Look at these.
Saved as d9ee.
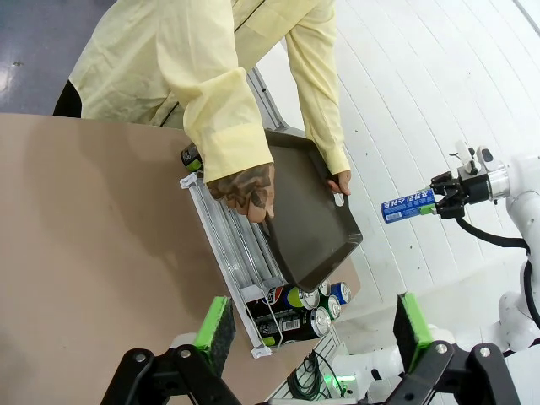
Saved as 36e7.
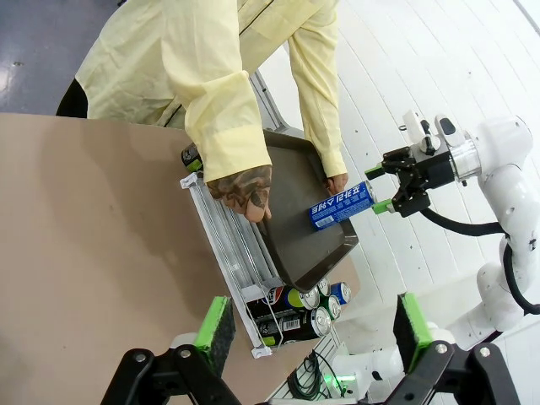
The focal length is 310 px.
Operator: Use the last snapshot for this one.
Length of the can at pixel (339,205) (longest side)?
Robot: 13.6 cm.
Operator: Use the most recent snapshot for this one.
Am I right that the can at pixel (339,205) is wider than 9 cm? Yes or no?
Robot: No.
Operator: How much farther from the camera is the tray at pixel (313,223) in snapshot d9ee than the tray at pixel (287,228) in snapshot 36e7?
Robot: 10.7 cm.
